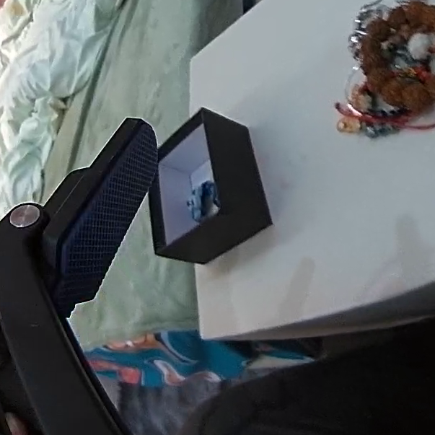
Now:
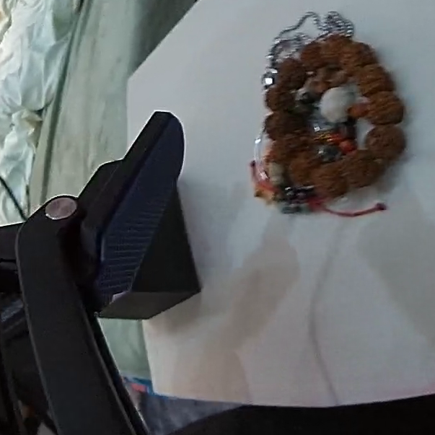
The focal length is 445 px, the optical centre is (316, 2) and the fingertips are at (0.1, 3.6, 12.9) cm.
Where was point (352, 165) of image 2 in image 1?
[434, 83]
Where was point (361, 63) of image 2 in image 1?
out of view
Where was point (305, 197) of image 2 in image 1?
[391, 117]
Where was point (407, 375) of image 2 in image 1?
out of view
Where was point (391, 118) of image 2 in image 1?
out of view
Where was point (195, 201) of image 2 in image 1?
[269, 149]
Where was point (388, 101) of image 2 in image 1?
out of view
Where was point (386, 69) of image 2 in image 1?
out of view
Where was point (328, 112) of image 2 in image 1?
[414, 49]
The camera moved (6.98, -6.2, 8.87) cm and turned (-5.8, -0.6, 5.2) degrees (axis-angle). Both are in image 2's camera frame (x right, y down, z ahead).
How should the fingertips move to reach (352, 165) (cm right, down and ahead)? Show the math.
Match in image 1: (434, 83)
Lens distortion: small
Corrected for the turn = (434, 83) rotated by (5.8, 0.6, -5.2) degrees = (442, 26)
Disparity in y = 26 - 165 = -139 px
Pixels from centre = 26 - 2 = 24 px
Depth = (focal length × move down - pixels from centre × move ahead) / disparity = (445 × (-6.2) - 24 × 8.87) / (-139) = (-2759 - 212.88) / (-139) = -2971.88 / (-139) = 21.4 cm
Right of the camera ≈ 1.8 cm
Down from the camera ≈ 8.2 cm
From the fingertips = (right, down, depth) - fingertips = (1.8, 8.2, 21.4) - (0.1, 3.6, 12.9) = (1.7, 4.6, 8.5) cm
Between the fingers? no
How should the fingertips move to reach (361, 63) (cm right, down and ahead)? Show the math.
Match in image 1: out of view, so can't triangulate
Depth ≈ 23.5 cm
Right of the camera = (x - centre x) × depth / focal length = (361 - 316) × 23.5 / 445 = 2.4 cm
Down from the camera = (y - centre y) × depth / focal length = (63 - 2) × 23.5 / 445 = 3.2 cm
From the fingertips = (right, down, depth) - fingertips = (2.4, 3.2, 23.5) - (0.1, 3.6, 12.9) = (2.3, -0.4, 10.6) cm
Between the fingers? no
